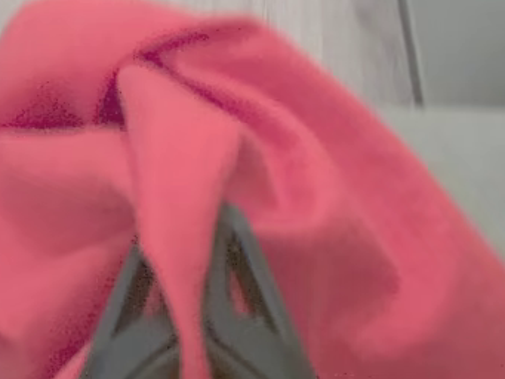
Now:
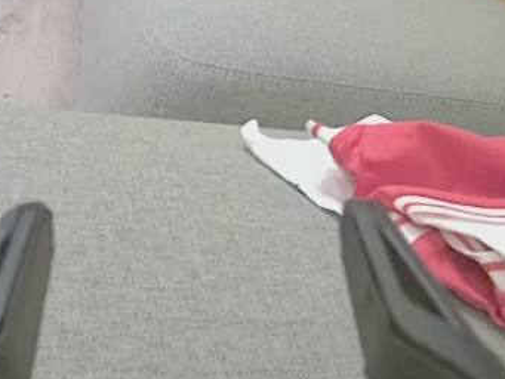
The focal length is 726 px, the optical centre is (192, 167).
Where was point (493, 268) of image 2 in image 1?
out of view
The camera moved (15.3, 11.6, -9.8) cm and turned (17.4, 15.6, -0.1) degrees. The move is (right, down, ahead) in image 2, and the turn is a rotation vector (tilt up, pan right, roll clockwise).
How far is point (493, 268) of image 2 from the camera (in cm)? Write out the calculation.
Same point in image 1: out of view, so can't triangulate
Estimated depth ≈ 26.5 cm
